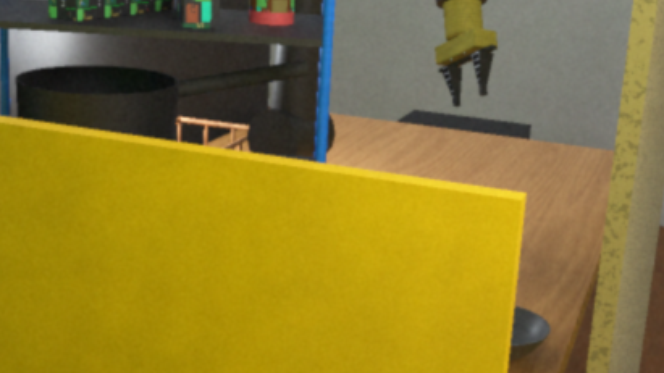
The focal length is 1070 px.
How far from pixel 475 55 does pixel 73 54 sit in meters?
0.787

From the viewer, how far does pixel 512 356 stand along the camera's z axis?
52.60 inches

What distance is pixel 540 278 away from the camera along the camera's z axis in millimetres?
1672

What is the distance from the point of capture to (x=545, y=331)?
138.1 cm

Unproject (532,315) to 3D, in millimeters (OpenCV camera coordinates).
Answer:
(268, 173, 1423)

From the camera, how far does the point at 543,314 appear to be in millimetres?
1531

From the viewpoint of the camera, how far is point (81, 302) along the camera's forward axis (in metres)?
0.892

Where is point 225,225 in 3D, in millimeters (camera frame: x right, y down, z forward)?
(-82, 30, 828)

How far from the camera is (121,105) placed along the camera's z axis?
1271 millimetres

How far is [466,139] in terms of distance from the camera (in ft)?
8.462

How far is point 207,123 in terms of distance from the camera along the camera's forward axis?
1973 millimetres

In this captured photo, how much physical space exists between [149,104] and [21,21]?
0.578 feet

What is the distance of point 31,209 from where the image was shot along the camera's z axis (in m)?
0.887

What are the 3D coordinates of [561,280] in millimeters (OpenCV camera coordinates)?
(361, 147, 1670)

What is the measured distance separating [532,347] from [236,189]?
64.5cm
